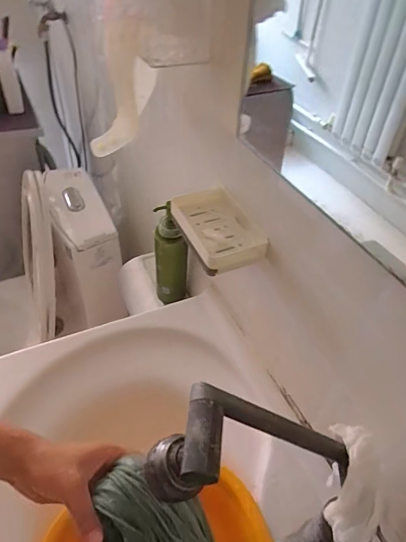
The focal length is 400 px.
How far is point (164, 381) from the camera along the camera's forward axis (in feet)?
2.16

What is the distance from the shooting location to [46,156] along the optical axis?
4.487 feet

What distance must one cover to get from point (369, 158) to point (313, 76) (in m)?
0.67

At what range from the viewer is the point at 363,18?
2160 millimetres

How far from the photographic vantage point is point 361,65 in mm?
2274

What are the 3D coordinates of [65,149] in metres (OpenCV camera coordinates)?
(-0.617, -0.544, 1.793)

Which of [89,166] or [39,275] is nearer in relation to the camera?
[39,275]

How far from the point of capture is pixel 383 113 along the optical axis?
2.23 meters

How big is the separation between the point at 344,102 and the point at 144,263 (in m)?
1.96

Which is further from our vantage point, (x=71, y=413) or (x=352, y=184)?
(x=352, y=184)

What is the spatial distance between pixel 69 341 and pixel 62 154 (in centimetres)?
138.0

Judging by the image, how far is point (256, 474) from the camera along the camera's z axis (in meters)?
0.54

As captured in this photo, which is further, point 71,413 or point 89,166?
point 89,166

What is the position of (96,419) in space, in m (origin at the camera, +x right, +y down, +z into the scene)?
(-0.172, 0.240, 0.647)

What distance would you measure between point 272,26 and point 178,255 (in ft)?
7.29

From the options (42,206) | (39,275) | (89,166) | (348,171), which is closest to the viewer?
(42,206)

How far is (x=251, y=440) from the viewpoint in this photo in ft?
1.79

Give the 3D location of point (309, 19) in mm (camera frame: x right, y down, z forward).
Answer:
(626, -1486, 2362)

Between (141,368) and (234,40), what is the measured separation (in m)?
0.49

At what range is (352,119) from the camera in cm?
234.0

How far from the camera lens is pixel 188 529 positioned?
357 mm

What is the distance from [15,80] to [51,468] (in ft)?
4.10

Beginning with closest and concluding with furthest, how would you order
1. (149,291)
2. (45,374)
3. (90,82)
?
(45,374)
(149,291)
(90,82)
